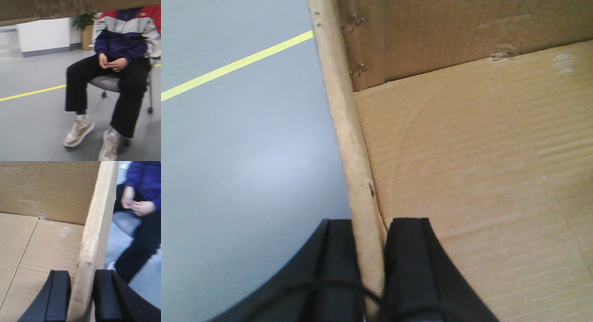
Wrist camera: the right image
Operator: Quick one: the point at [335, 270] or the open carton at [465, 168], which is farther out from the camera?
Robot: the open carton at [465, 168]
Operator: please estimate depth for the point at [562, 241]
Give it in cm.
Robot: 26.8 cm
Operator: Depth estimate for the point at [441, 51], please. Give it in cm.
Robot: 31.6 cm
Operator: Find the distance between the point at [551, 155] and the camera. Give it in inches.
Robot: 11.7 in
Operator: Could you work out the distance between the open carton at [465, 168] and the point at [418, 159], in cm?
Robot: 4.1 cm
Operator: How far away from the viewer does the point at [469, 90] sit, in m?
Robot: 0.329 m
